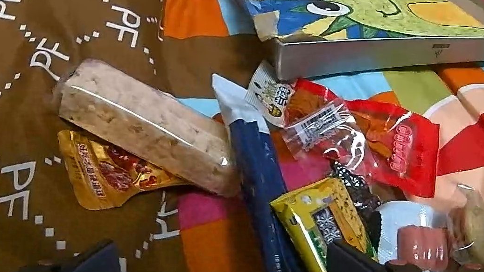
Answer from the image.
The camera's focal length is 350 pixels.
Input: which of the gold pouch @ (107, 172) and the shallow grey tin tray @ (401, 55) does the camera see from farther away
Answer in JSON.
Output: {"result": "shallow grey tin tray"}
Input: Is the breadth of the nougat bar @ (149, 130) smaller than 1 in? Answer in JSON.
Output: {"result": false}
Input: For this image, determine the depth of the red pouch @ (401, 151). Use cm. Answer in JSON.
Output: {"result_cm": 24.1}
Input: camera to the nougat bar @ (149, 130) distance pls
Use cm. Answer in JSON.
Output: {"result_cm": 19.7}
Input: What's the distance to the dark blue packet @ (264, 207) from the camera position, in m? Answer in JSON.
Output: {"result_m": 0.186}
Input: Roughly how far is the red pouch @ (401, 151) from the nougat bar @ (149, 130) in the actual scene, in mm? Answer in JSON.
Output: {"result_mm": 184}
